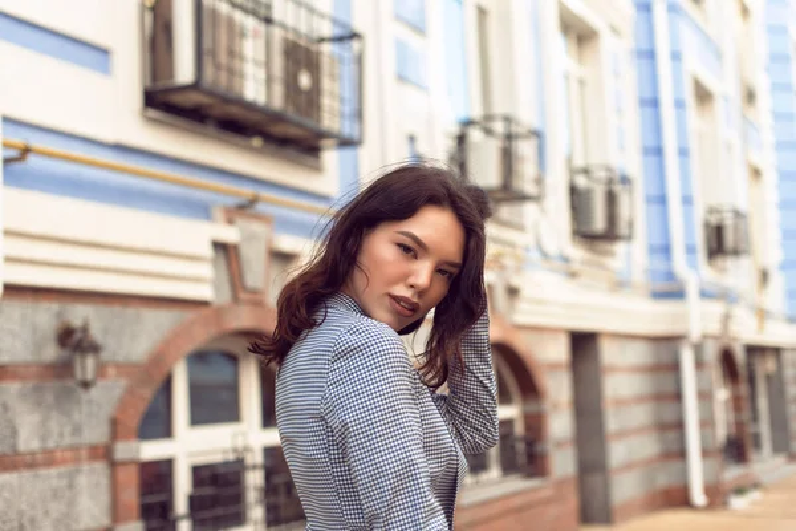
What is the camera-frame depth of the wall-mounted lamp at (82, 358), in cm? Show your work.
Edges: (63, 322), (93, 385)
True span parallel to the image plane: about 29.7 cm
Apparent span = sqrt((93 - 63)^2 + (385 - 322)^2) = 70 px
Focal length: about 1140 px
Distance = focal length * true span / apparent span = 1140 * 29.7 / 70 = 483.7 cm
